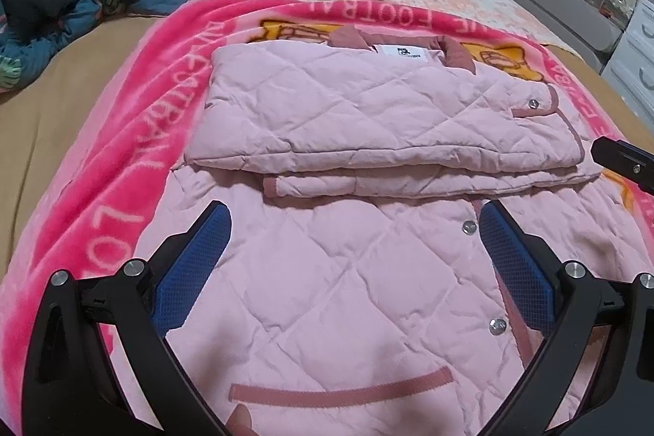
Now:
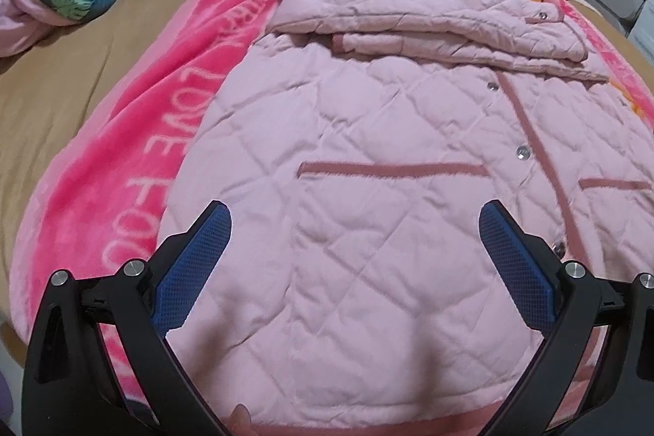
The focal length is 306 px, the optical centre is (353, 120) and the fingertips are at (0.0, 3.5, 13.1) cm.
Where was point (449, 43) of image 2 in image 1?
[416, 179]
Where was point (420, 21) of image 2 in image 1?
[379, 158]
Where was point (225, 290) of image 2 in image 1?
out of view
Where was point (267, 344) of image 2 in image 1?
out of view
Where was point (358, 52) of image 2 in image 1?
[297, 197]
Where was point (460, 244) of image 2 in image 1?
out of view
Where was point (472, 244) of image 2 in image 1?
out of view
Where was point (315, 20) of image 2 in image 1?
[239, 158]
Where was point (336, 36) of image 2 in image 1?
[267, 180]
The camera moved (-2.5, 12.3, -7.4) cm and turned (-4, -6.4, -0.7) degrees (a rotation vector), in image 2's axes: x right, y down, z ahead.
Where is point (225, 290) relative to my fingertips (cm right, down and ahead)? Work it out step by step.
Match in image 1: out of view, so can't triangulate
Depth ≈ 14.2 cm
Right of the camera ≈ -7.2 cm
Down from the camera ≈ 9.6 cm
Offset = (right, down, depth) - fingertips = (-7.2, 9.6, 14.2) - (0.0, 3.5, 13.1) = (-7.2, 6.1, 1.1) cm
Would closing now pinch that exact spot? no
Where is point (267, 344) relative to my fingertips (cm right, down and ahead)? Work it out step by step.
Match in image 1: out of view, so can't triangulate
Depth ≈ 12.9 cm
Right of the camera ≈ -4.7 cm
Down from the camera ≈ 12.2 cm
Offset = (right, down, depth) - fingertips = (-4.7, 12.2, 12.9) - (0.0, 3.5, 13.1) = (-4.7, 8.7, -0.2) cm
Would closing now pinch that exact spot? no
